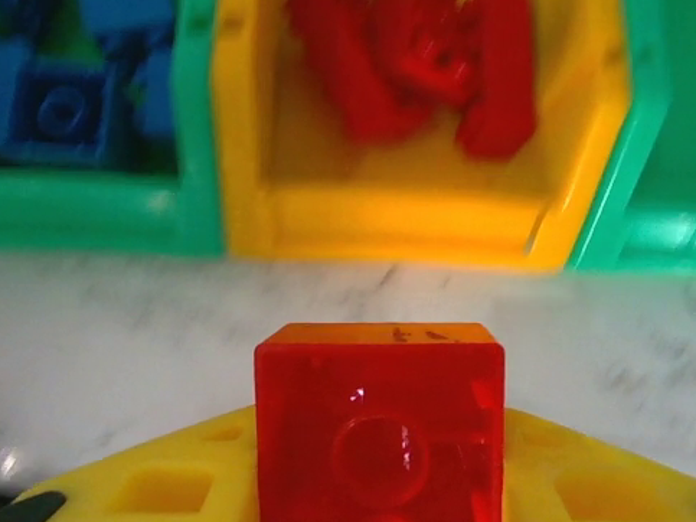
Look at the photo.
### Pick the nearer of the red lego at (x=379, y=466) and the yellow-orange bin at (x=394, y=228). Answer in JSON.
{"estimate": "red lego"}

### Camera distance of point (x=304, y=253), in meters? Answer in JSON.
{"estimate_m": 0.196}

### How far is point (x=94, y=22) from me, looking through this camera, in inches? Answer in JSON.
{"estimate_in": 8.1}

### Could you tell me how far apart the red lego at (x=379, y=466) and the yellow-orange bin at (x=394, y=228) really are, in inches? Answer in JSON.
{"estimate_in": 5.1}

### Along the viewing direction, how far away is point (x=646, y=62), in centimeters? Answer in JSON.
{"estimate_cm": 16.5}

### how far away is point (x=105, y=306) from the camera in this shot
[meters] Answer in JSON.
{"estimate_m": 0.220}

